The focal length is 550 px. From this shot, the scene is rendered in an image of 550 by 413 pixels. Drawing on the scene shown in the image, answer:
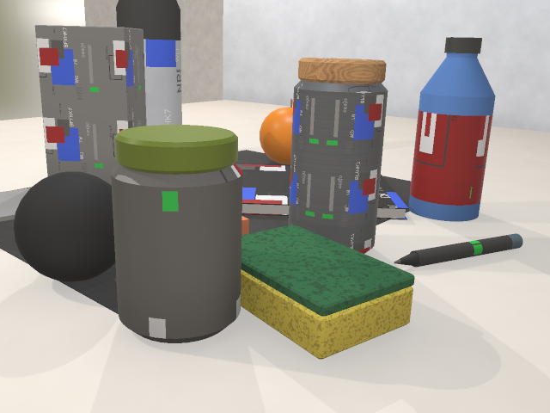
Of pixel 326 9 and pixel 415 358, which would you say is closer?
pixel 415 358

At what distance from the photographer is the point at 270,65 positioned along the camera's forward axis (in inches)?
56.40

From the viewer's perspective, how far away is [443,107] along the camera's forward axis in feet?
1.557

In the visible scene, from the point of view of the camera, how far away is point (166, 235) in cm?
25.7

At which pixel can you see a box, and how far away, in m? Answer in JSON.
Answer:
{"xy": [88, 94], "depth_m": 0.555}

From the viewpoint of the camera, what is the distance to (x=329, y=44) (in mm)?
1323

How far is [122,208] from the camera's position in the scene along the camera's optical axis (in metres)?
0.263

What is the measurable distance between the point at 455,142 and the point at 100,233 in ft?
1.015

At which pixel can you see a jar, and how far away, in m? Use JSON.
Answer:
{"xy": [338, 149], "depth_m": 0.368}

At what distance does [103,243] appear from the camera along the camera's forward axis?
323 mm

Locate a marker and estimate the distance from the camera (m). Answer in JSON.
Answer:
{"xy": [461, 250], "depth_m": 0.402}

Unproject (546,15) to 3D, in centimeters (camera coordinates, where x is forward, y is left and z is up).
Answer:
(105.3, -51.3, 36.2)

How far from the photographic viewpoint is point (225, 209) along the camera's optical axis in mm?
267

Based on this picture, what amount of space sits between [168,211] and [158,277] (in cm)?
3.4

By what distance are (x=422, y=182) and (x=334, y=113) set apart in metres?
0.174

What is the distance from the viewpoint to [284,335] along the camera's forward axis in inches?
11.29

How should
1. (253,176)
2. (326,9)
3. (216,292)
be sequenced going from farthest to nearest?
(326,9) > (253,176) > (216,292)

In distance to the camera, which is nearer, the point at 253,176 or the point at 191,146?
the point at 191,146

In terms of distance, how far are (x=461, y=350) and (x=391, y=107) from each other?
1042mm

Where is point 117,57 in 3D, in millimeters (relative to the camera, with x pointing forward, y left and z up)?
(543, 156, 148)
